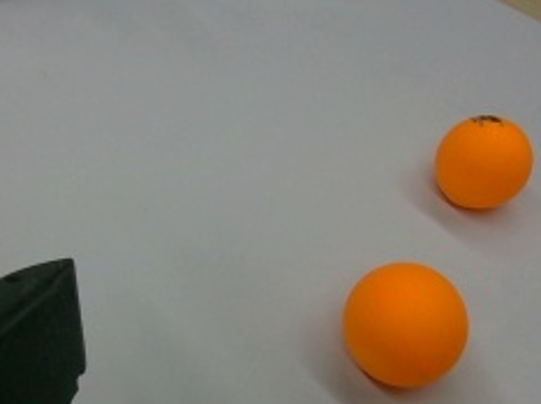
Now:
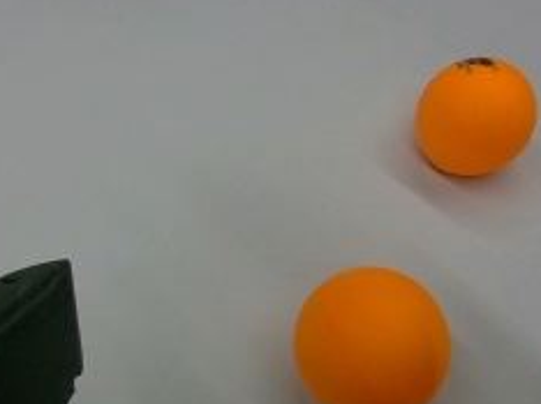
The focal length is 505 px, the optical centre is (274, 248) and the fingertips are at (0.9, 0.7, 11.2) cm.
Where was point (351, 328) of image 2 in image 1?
[393, 304]
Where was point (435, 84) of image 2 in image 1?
[453, 134]
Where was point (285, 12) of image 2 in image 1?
[324, 70]
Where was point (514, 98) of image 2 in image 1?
[516, 148]
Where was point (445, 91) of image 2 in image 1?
[460, 139]
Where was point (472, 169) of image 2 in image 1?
[481, 203]
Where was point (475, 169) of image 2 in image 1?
[483, 203]
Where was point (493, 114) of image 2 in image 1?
[499, 160]
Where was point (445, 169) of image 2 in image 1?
[457, 203]
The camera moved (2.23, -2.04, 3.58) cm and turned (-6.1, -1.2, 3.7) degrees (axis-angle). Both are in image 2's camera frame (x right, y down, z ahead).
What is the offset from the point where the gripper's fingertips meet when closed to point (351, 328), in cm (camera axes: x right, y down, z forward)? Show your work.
In image 1: (393, 304)
Lens distortion: small
Without the rotation = (393, 304) rotated by (6.1, 1.2, -3.7) degrees = (405, 242)
Parallax in y = 242 - 328 = -86 px
Pixels from centre = 242 - 248 = -6 px
Depth = (focal length * move down - pixels from centre * move ahead) / parallax = (505 * (-2.04) - (-6) * 3.58) / (-86) = (-1030.2 - (-21.48)) / (-86) = -1008.72 / (-86) = 11.7 cm
Right of the camera = (x - centre x) * depth / focal length = (351 - 274) * 11.7 / 505 = 1.8 cm
Down from the camera = (y - centre y) * depth / focal length = (328 - 248) * 11.7 / 505 = 1.9 cm
From the fingertips = (right, down, depth) - fingertips = (1.8, 1.9, 11.7) - (0.9, 0.7, 11.2) = (0.9, 1.2, 0.5) cm
If I closed now, would that point be between the fingertips? maybe
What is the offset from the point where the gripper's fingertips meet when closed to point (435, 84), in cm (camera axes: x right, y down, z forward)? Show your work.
In image 1: (453, 134)
Lens distortion: small
Without the rotation = (453, 134) rotated by (6.1, 1.2, -3.7) degrees = (461, 62)
Parallax in x = 461 - 435 = 26 px
Pixels from centre = 461 - 274 = 187 px
Depth = (focal length * move right - pixels from centre * move ahead) / parallax = (505 * 2.23 - 187 * 3.58) / 26 = (1126.15 - 669.46) / 26 = 456.69 / 26 = 17.6 cm
Right of the camera = (x - centre x) * depth / focal length = (435 - 274) * 17.6 / 505 = 5.6 cm
Down from the camera = (y - centre y) * depth / focal length = (84 - 248) * 17.6 / 505 = -5.7 cm
From the fingertips = (right, down, depth) - fingertips = (5.6, -5.7, 17.6) - (0.9, 0.7, 11.2) = (4.7, -6.4, 6.4) cm
If I closed now, would that point be between the fingertips? no
